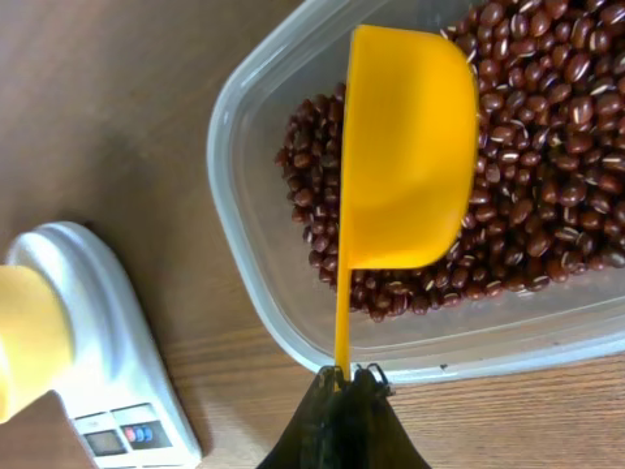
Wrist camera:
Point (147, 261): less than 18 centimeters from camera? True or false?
False.
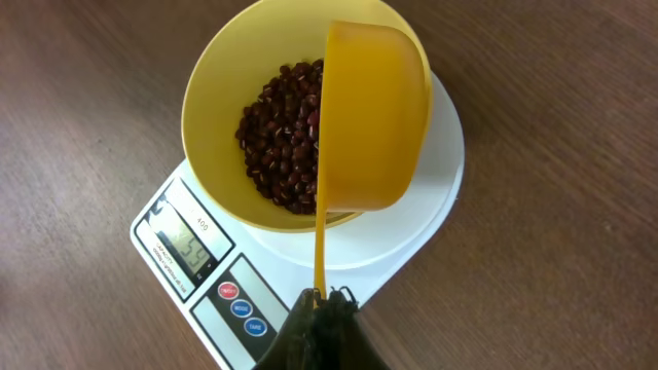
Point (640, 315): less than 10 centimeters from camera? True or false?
False.
